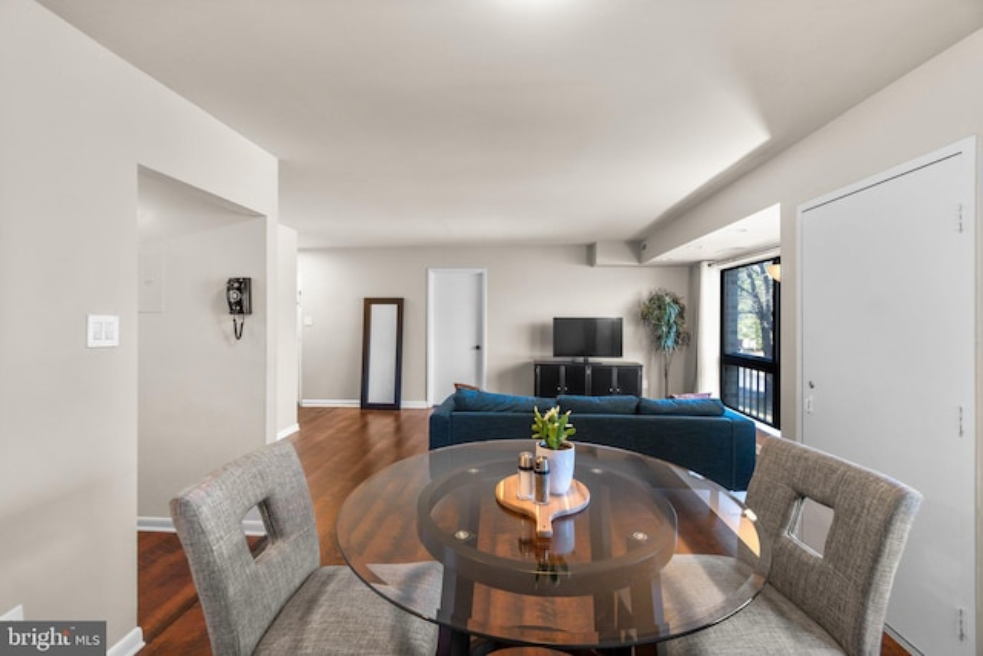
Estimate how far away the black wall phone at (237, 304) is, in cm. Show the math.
Opposite edges: (238, 276), (239, 340)
Real size across the line of sight: about 38.7 cm
Size in the image = sqrt((239 - 238)^2 + (340 - 276)^2) = 64 px
Focal length: about 430 px
Distance from the camera = focal length * real size / size in the image = 430 * 38.7 / 64 = 260.0 cm
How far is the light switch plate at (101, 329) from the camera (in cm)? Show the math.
Opposite edges: (103, 314), (103, 347)
Real size across the line of sight: about 12.4 cm
Size in the image = 347 - 314 = 33 px
Distance from the camera = focal length * real size / size in the image = 430 * 12.4 / 33 = 161.6 cm
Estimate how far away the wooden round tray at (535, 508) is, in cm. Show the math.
Opposite edges: (495, 494), (589, 503)
Real size across the line of sight: about 30.1 cm
Size in the image = sqrt((589 - 495)^2 + (503 - 494)^2) = 94 px
Distance from the camera = focal length * real size / size in the image = 430 * 30.1 / 94 = 137.7 cm
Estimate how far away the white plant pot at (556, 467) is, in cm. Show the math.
Opposite edges: (564, 441), (564, 494)
Real size across the line of sight: about 17.4 cm
Size in the image = 494 - 441 = 53 px
Distance from the camera = focal length * real size / size in the image = 430 * 17.4 / 53 = 141.2 cm
